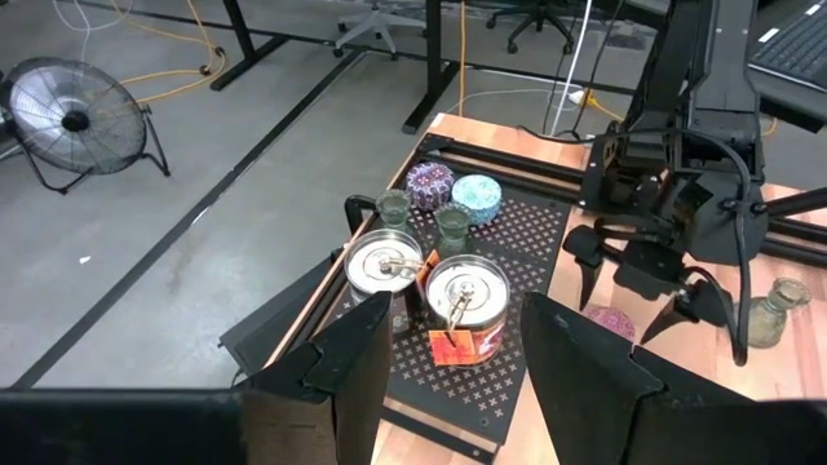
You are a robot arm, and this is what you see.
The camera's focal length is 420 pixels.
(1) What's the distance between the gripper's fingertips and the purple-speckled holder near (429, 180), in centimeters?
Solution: 44.4
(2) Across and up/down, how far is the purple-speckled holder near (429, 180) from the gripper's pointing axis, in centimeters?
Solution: right by 0.4, down by 6.1
